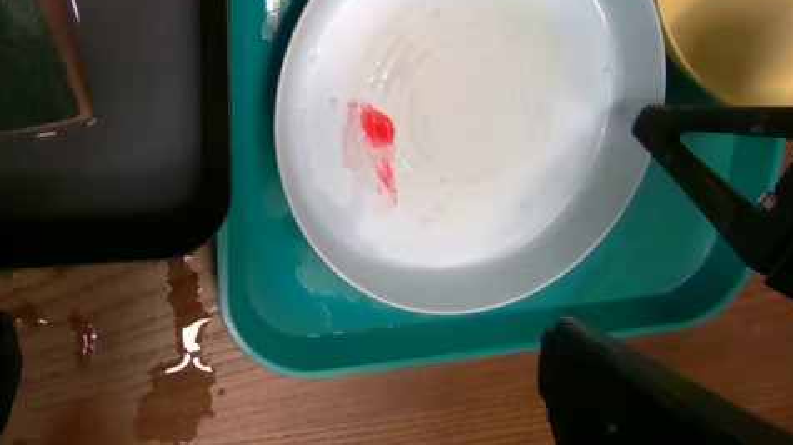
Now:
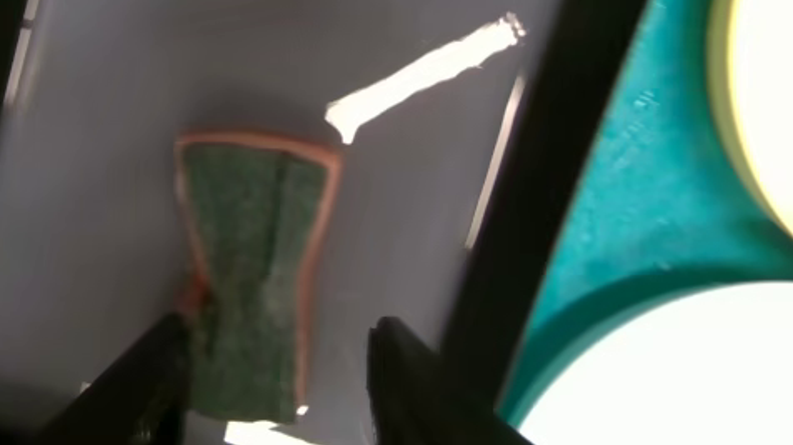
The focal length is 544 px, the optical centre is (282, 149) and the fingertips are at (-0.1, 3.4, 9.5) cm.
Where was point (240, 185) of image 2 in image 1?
out of view
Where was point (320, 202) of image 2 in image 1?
out of view
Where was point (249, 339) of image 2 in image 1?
[3, 47]
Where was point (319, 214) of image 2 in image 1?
out of view
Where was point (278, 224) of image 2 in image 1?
out of view
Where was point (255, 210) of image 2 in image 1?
out of view
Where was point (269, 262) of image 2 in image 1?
out of view
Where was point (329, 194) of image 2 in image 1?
out of view
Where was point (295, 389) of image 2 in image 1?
[71, 88]
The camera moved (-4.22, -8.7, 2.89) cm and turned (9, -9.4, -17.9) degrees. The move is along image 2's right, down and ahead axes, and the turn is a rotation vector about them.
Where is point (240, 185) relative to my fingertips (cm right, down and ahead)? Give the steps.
Same point in image 1: out of view, so can't triangulate
Depth ~ 16.4 cm
Right of the camera = (x - centre x) * depth / focal length = (240 - 282) * 16.4 / 544 = -1.3 cm
Down from the camera = (y - centre y) * depth / focal length = (185 - 149) * 16.4 / 544 = 1.1 cm
From the fingertips = (right, down, depth) - fingertips = (-1.3, 1.1, 16.4) - (-0.1, 3.4, 9.5) = (-1.2, -2.3, 6.9) cm
Between the fingers? no
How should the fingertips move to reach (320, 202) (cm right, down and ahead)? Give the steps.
Same point in image 1: out of view, so can't triangulate
Depth ~ 16.7 cm
Right of the camera = (x - centre x) * depth / focal length = (320 - 282) * 16.7 / 544 = 1.2 cm
Down from the camera = (y - centre y) * depth / focal length = (202 - 149) * 16.7 / 544 = 1.6 cm
From the fingertips = (right, down, depth) - fingertips = (1.2, 1.6, 16.7) - (-0.1, 3.4, 9.5) = (1.3, -1.8, 7.2) cm
Between the fingers? no
